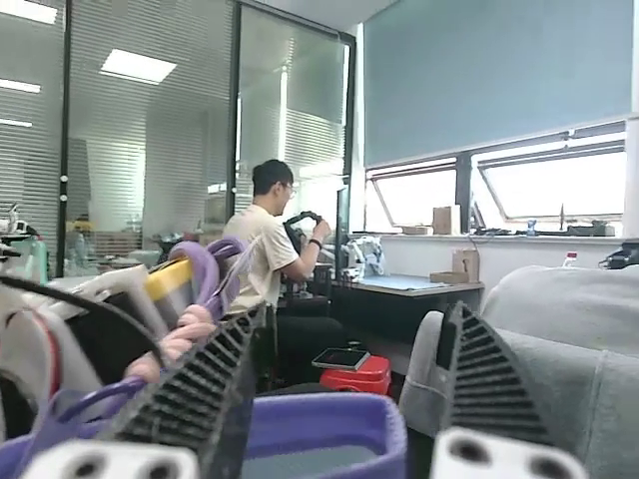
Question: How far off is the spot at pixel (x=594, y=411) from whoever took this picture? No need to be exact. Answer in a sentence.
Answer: The spot at pixel (x=594, y=411) appears at a camera distance of 431mm.

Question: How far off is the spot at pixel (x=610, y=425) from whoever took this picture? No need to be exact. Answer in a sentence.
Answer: The spot at pixel (x=610, y=425) appears at a camera distance of 419mm.

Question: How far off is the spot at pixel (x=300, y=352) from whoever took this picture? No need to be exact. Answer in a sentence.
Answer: The spot at pixel (x=300, y=352) appears at a camera distance of 1813mm.

